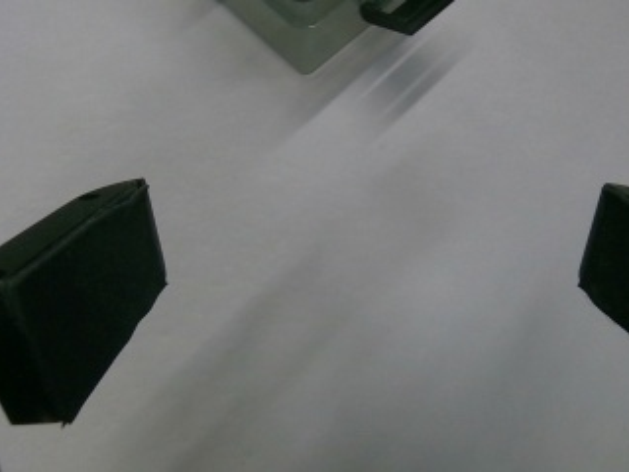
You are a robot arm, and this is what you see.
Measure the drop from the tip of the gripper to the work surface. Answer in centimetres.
5 centimetres

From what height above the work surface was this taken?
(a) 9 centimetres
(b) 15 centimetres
(b)

